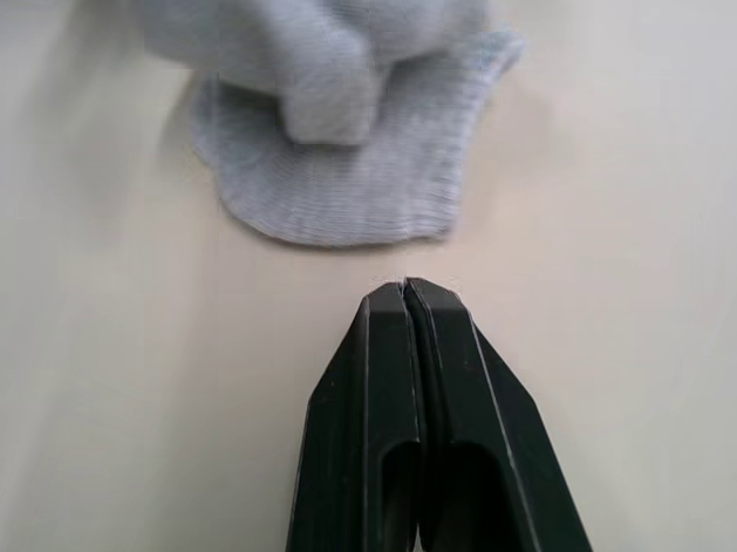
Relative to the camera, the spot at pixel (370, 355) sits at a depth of 0.06m.
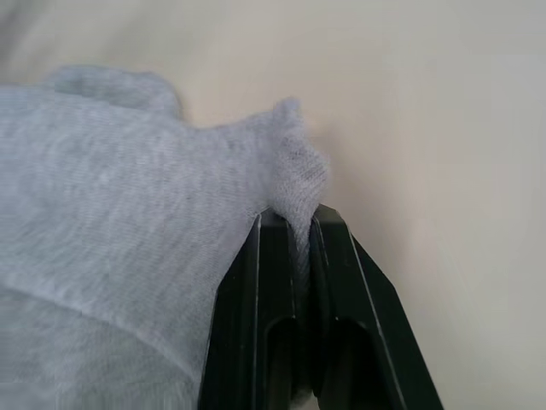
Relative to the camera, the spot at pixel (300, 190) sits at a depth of 0.08m.
